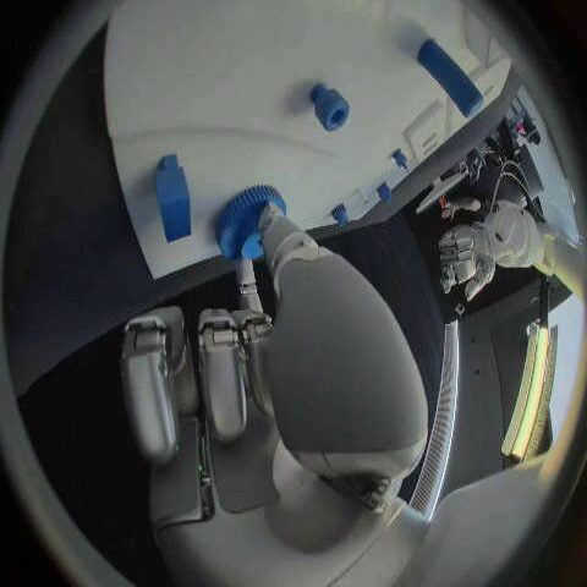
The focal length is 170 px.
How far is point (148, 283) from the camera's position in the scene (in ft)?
0.392

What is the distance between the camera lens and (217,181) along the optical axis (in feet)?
0.254

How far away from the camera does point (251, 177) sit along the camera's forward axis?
3.54 inches

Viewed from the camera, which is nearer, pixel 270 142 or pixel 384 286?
pixel 270 142

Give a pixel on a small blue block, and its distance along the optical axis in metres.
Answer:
(173, 197), 0.048 metres

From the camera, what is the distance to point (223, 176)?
7.6 cm

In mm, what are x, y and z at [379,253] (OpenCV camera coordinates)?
(730, -252, 1194)

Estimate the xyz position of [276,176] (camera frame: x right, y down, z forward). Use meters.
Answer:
(-0.008, -0.063, 0.102)

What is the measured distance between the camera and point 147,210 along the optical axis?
6.4 centimetres

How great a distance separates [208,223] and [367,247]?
4.008 ft

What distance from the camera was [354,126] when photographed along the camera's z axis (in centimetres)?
8.5

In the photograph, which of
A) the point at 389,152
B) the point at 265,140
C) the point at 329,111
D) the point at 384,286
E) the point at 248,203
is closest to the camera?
the point at 329,111

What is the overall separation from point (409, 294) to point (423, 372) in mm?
581

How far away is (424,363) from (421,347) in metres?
0.129

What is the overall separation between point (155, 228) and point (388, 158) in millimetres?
235

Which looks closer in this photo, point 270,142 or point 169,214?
point 169,214

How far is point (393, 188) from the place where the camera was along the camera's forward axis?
277mm

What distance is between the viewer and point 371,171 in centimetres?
16.6
